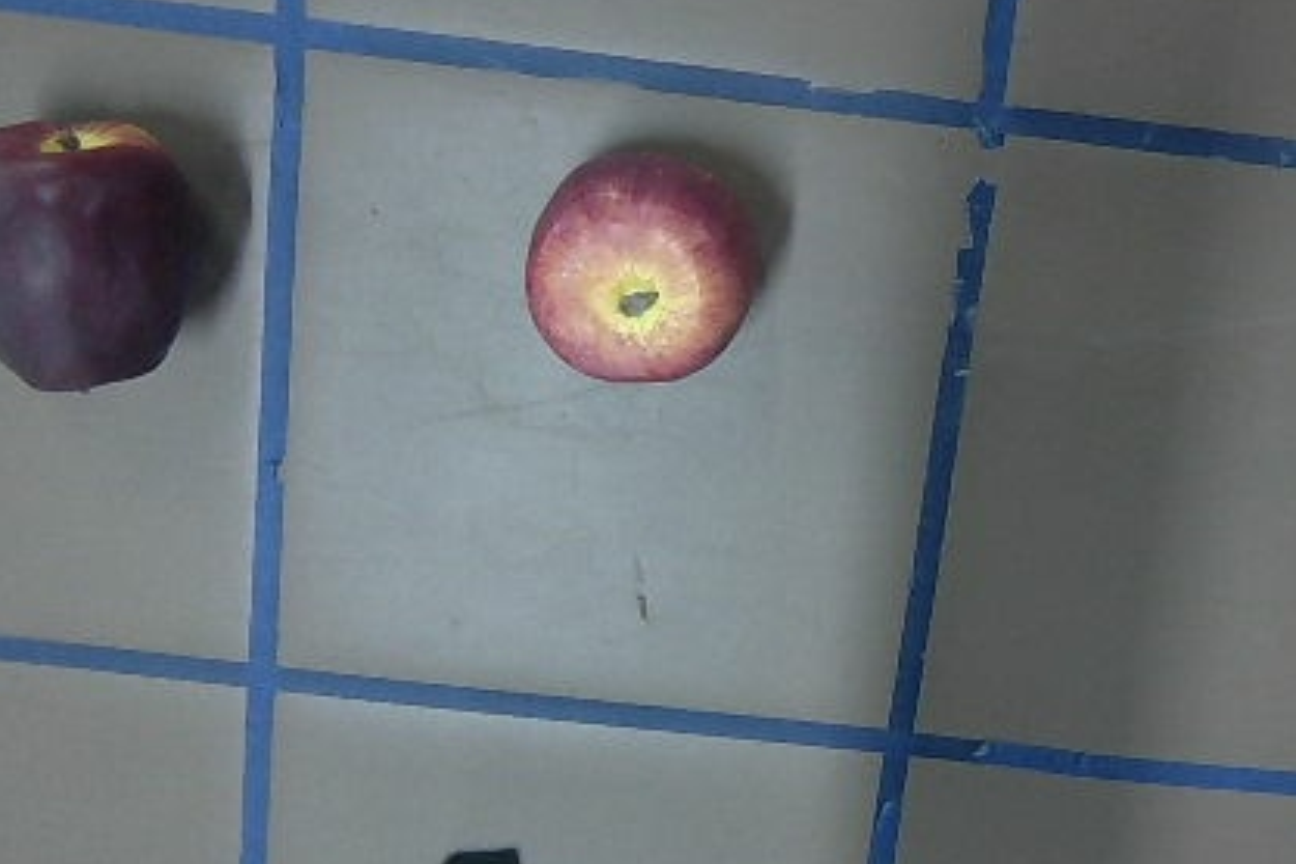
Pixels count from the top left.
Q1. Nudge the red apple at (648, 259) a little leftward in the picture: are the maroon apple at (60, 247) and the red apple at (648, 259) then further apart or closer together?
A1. Closer together

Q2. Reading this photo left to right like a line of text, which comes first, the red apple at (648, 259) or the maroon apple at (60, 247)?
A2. The maroon apple

